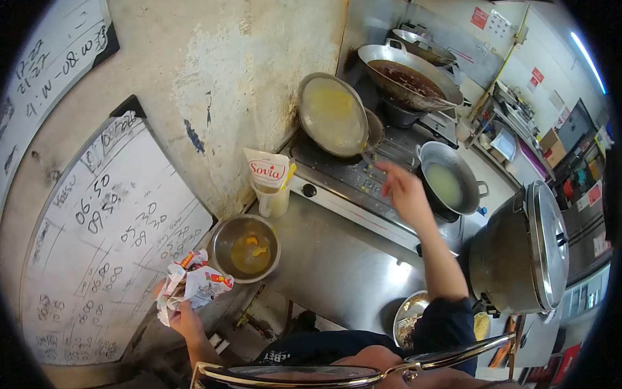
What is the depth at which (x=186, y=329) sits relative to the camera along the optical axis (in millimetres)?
234

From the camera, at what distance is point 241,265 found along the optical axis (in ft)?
1.882

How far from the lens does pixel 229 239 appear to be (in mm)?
611

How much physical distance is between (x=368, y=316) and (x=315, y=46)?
0.841 metres

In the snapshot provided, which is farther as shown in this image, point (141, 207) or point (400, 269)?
point (400, 269)

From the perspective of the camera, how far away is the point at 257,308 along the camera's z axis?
1112 millimetres

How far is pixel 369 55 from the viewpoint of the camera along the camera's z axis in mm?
815

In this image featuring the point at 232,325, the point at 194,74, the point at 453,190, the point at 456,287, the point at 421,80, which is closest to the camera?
the point at 194,74

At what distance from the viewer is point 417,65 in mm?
883

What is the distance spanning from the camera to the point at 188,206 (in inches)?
14.36

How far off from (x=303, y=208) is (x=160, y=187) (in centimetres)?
48.6

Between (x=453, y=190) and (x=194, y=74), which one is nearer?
(x=194, y=74)

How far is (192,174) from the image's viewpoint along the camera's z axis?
1.151 ft

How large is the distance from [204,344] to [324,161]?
608 millimetres

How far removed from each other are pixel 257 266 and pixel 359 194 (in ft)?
1.233

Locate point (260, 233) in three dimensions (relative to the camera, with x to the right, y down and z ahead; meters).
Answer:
(-0.160, 0.124, 0.631)

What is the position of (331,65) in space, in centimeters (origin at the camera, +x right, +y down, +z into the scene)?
(7.8, -48.1, 65.7)

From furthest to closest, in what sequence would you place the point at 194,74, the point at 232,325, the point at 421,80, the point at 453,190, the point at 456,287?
the point at 232,325 → the point at 421,80 → the point at 453,190 → the point at 456,287 → the point at 194,74

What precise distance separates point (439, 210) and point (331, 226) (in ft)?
1.226

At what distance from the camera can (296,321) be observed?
1.141 meters

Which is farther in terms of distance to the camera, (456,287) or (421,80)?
(421,80)

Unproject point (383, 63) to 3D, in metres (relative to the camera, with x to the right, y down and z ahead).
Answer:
(0.384, -0.682, 0.865)

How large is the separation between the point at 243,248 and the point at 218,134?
37.6 cm
